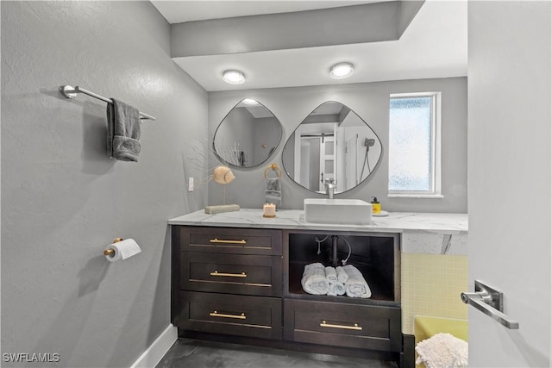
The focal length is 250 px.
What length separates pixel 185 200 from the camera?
6.61 ft

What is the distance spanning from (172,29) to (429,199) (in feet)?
8.20

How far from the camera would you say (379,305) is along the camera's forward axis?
1.54 meters

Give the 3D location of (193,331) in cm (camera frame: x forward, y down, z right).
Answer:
(184, 110, -62)

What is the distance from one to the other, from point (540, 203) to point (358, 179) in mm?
1820

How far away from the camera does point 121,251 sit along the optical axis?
119 cm

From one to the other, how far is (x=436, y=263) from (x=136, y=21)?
2289 millimetres

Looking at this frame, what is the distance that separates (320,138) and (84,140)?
1.77 m

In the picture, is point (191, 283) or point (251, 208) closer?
point (191, 283)

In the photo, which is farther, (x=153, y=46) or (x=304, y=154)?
(x=304, y=154)

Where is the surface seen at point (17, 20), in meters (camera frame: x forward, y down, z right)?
(0.84, -0.56, -0.88)

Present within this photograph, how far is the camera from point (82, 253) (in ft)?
3.57

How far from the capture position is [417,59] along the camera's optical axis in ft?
5.99

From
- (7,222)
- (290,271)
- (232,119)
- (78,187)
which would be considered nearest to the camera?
(7,222)

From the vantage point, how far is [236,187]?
245 cm

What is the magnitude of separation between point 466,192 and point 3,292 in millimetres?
2854

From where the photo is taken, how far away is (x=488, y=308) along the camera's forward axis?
54 cm

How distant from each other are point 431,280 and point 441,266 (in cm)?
10

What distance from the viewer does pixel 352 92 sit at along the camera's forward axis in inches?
89.2

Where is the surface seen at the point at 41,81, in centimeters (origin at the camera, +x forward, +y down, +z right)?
(92, -38, -87)

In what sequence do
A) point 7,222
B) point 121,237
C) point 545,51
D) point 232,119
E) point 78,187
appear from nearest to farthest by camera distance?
point 545,51 < point 7,222 < point 78,187 < point 121,237 < point 232,119

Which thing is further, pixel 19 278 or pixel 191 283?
pixel 191 283

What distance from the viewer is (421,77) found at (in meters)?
2.15
